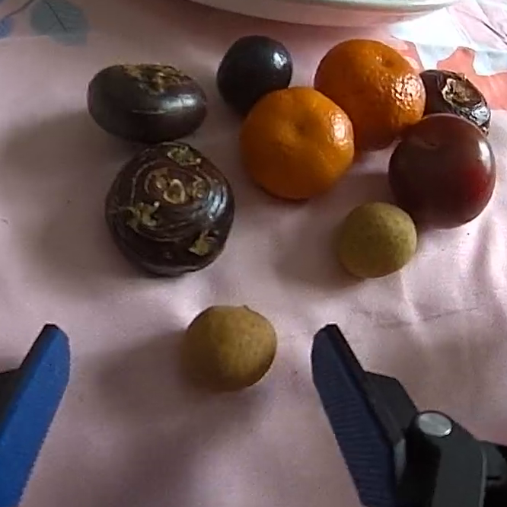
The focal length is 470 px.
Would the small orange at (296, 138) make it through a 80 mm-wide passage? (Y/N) Y
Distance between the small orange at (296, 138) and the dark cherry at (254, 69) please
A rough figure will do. Close to 35 mm.
